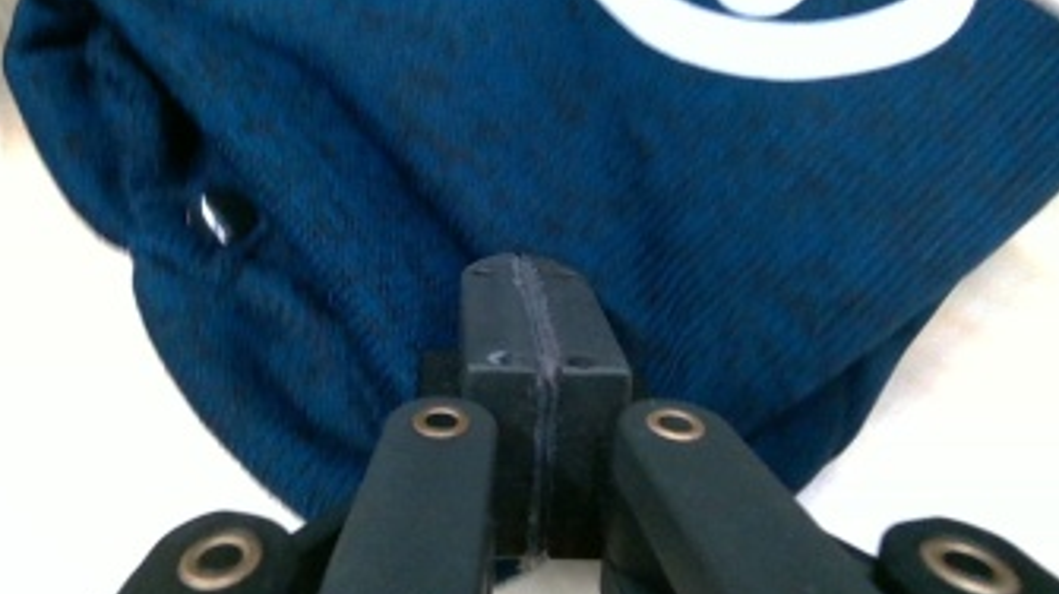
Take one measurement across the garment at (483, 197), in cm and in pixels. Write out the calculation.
Real size ≈ 20.9 cm
Opposite edges: (71, 197), (1047, 197)
Size in the image = 1047 - 71 = 976 px
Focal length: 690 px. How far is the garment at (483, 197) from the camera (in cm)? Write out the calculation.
Distance = focal length * real size / size in the image = 690 * 20.9 / 976 = 14.8 cm
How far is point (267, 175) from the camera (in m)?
0.149
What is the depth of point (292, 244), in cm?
14.0
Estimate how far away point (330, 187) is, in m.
0.150
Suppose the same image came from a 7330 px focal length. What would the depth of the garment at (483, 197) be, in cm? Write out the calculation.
Distance = focal length * real size / size in the image = 7330 * 20.9 / 976 = 157.0 cm
